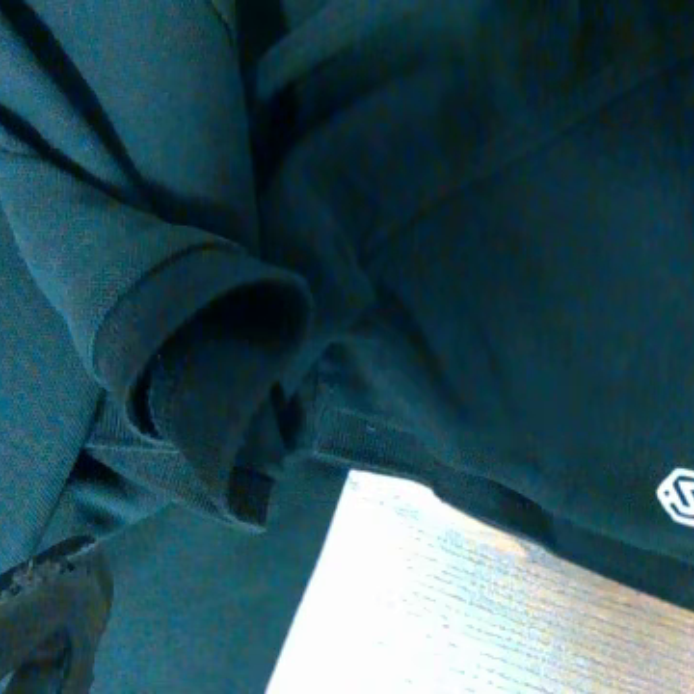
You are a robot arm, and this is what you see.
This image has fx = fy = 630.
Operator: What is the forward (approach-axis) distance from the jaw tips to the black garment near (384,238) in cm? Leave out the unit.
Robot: 10.2
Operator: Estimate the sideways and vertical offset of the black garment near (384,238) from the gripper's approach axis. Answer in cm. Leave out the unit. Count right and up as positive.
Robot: [-0.6, 2.2]
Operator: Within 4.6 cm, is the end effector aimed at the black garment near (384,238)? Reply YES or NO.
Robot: YES.
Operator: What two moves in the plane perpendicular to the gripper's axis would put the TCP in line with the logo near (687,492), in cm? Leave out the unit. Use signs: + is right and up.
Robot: [8.5, -5.0]
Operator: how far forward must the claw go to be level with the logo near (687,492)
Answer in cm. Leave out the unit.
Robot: 8.0
